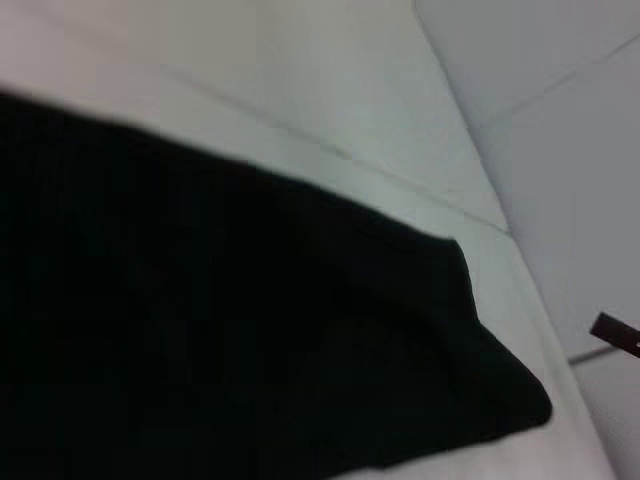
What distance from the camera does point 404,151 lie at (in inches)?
26.90

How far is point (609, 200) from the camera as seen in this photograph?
0.85m

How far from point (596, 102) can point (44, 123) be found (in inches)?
31.82

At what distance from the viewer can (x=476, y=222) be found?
0.79 m

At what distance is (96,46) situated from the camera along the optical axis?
337mm

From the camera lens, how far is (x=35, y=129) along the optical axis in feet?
0.88

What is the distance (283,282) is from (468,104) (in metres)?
0.72

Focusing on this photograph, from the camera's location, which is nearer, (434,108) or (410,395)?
(410,395)

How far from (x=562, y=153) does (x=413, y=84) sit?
246mm

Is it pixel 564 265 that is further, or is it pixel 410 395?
pixel 564 265

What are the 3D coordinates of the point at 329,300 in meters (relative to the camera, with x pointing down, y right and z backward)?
(0.038, 0.011, -0.407)

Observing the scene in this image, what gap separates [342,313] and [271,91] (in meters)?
0.19

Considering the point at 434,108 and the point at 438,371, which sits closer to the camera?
the point at 438,371

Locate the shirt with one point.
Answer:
(199,330)

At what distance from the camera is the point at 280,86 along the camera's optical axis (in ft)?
1.64

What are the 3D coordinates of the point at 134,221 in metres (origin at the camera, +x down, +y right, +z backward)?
(-0.011, -0.086, -0.292)

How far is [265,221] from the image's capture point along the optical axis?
15.08 inches

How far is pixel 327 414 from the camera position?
13.72 inches
